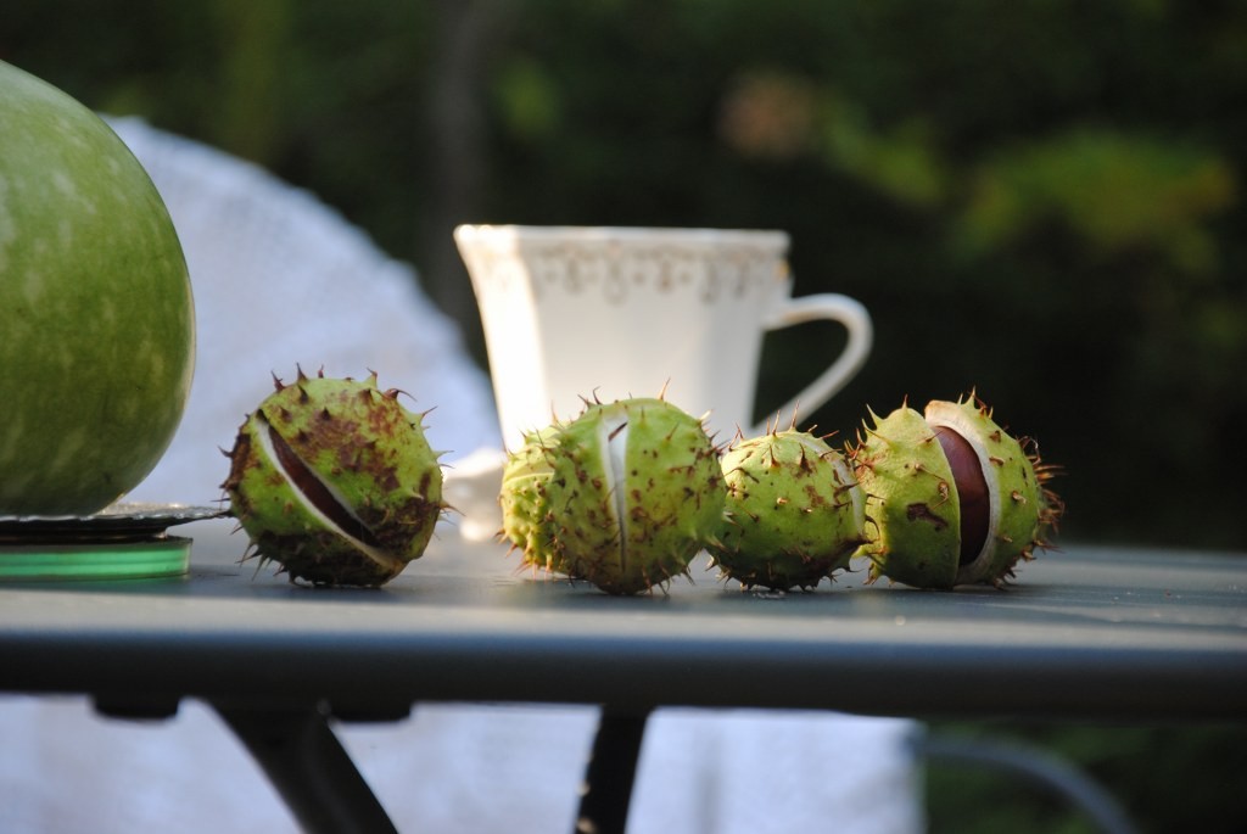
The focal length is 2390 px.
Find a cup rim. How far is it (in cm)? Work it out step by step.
Pixel: (619, 233)
Opposite edges: (454, 230), (788, 239)
Span in pixels = √((788 - 454)² + (239 - 230)²) = 334 px
Physical span ≈ 9.3 cm
Depth = focal length · physical span / span in pixels = 2390 · 9.3 / 334 = 66.5 cm
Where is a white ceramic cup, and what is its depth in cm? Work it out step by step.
Pixel: (641, 319)
Opposite edges: (480, 308), (870, 334)
Span in pixels = √((870 - 480)² + (334 - 308)²) = 391 px
Physical span ≈ 11.0 cm
Depth = focal length · physical span / span in pixels = 2390 · 11.0 / 391 = 67.2 cm
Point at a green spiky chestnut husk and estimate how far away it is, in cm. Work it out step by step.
Pixel: (628, 496)
Opposite edges: (576, 577), (681, 410)
Span in pixels = √((681 - 576)² + (577 - 410)²) = 197 px
Physical span ≈ 4.1 cm
Depth = focal length · physical span / span in pixels = 2390 · 4.1 / 197 = 49.7 cm
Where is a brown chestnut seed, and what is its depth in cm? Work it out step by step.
Pixel: (968, 491)
Opposite edges: (955, 431), (977, 558)
Span in pixels = √((977 - 955)² + (558 - 431)²) = 129 px
Physical span ≈ 2.8 cm
Depth = focal length · physical span / span in pixels = 2390 · 2.8 / 129 = 51.9 cm
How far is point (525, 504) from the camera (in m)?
0.526
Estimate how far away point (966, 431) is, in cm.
52.9
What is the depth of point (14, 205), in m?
0.498
